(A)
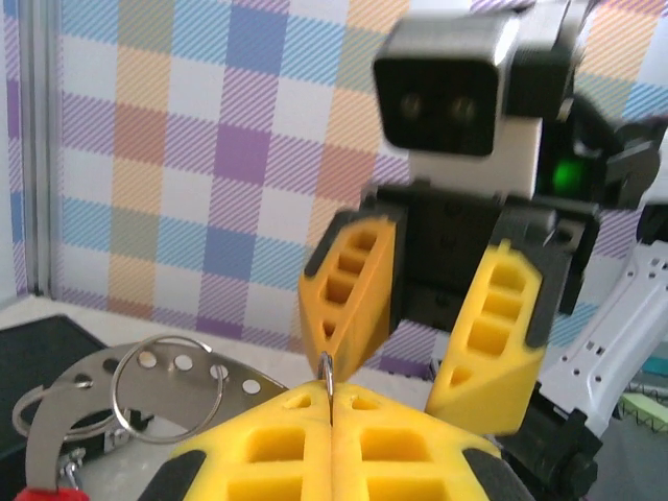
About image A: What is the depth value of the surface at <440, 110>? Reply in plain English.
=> Measured from the camera, the surface at <440, 110> is 0.14 metres away.
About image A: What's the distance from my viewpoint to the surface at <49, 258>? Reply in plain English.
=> The surface at <49, 258> is at a depth of 0.74 metres.
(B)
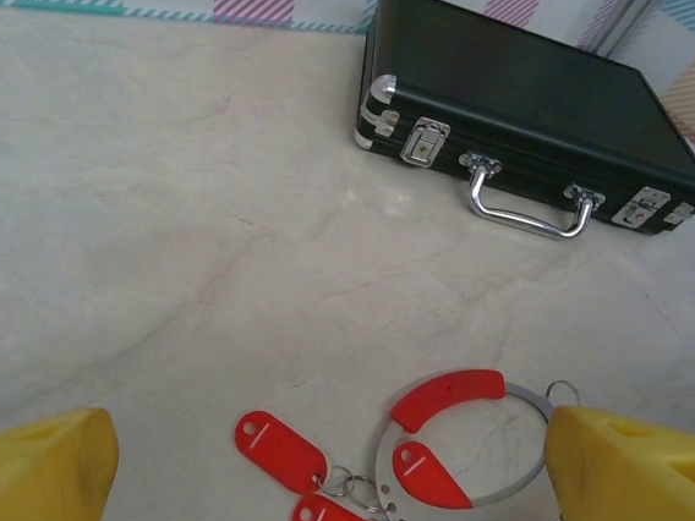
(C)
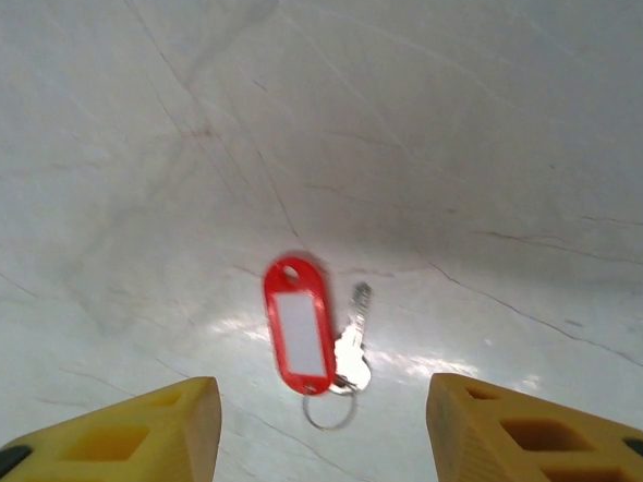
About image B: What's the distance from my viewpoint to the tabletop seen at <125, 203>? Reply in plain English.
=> The z-distance from the camera to the tabletop seen at <125, 203> is 0.29 metres.
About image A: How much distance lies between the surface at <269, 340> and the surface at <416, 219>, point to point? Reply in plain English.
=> The 3D distance between the surface at <269, 340> and the surface at <416, 219> comes to 0.64 metres.
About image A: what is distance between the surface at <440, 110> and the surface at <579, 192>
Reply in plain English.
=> Measured in 3D, the distance from the surface at <440, 110> to the surface at <579, 192> is 0.15 metres.
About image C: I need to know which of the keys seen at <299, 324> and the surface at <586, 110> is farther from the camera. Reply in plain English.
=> Of the two, the keys seen at <299, 324> and the surface at <586, 110>, the farther is the keys seen at <299, 324>.
